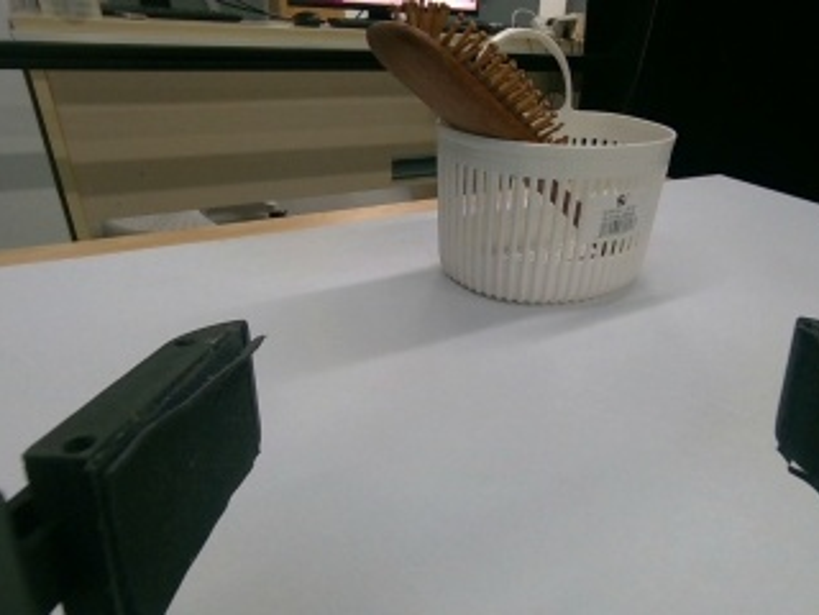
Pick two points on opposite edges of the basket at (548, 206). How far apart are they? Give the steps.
Actual size ≈ 14.1 cm
Edge pixels: (439, 145), (657, 202)
Apparent size = √((657 - 439)² + (202 - 145)²) = 225 px
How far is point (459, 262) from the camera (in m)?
0.361
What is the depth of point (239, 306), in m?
0.334
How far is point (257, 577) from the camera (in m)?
0.175
